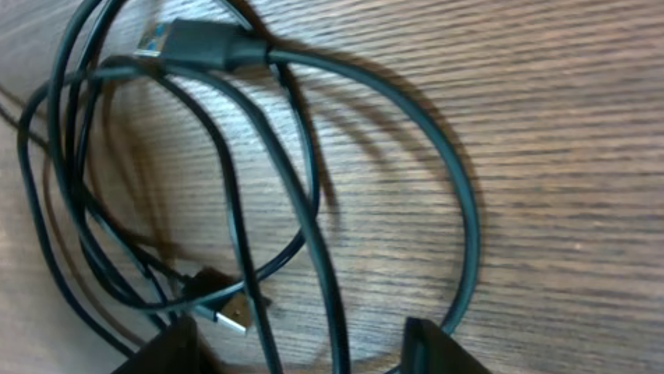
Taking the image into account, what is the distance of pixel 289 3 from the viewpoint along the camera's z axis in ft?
0.415

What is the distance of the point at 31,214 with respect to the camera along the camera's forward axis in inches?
8.11

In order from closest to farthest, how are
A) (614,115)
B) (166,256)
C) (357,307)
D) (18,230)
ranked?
1. (614,115)
2. (357,307)
3. (166,256)
4. (18,230)

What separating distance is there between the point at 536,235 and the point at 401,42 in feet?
0.196

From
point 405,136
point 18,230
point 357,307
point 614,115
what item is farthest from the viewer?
point 18,230

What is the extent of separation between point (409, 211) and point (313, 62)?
1.95 inches

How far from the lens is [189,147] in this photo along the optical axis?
6.12 inches

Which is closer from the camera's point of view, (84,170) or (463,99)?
(463,99)

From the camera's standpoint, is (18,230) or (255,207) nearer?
(255,207)

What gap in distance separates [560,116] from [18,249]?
0.242m

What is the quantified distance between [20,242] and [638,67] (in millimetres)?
255

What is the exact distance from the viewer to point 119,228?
0.181m

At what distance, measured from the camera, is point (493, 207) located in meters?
0.119

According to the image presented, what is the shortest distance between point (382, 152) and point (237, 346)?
3.78 inches

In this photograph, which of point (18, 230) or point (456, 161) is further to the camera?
point (18, 230)

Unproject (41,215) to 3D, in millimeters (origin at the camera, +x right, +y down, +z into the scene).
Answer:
(-133, 13, 199)

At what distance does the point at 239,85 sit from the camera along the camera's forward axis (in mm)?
140

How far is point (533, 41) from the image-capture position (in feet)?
0.346

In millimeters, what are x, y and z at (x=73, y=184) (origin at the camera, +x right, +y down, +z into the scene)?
(-105, -1, 177)

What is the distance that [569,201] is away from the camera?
11.1cm

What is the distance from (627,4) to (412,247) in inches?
3.01

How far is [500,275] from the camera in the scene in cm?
12.3

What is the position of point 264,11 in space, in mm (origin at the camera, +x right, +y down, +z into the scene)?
(-20, -52, 131)
